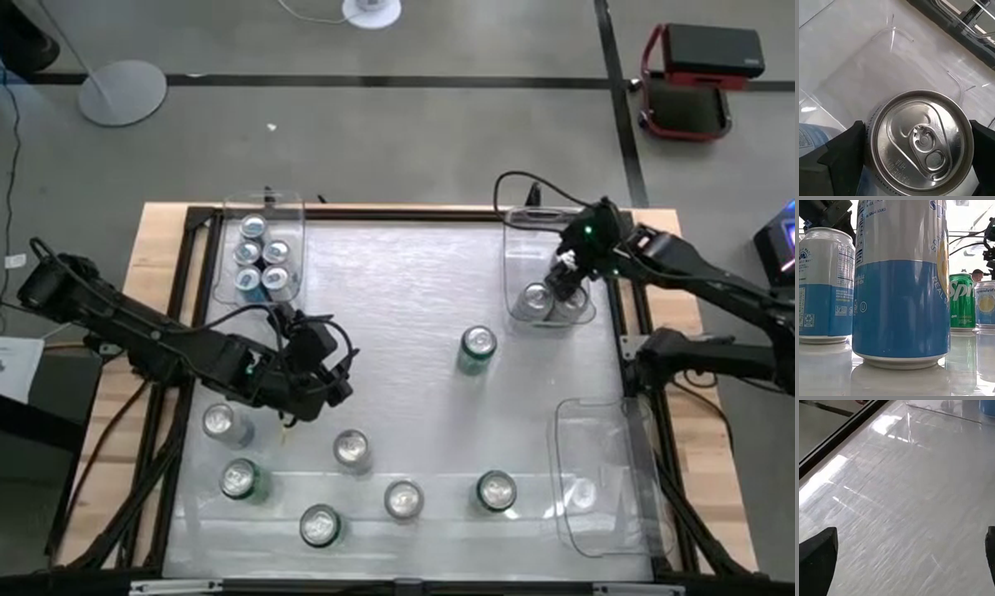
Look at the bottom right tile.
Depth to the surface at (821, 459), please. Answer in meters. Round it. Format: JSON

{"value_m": 0.47}

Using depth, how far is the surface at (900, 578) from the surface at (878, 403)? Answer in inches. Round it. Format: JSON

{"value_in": 16}

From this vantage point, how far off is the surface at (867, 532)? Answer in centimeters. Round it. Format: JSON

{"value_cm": 33}

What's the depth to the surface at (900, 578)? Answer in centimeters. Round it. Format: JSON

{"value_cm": 28}

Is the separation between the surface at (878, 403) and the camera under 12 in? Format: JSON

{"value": false}

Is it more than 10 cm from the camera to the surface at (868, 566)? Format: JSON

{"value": true}

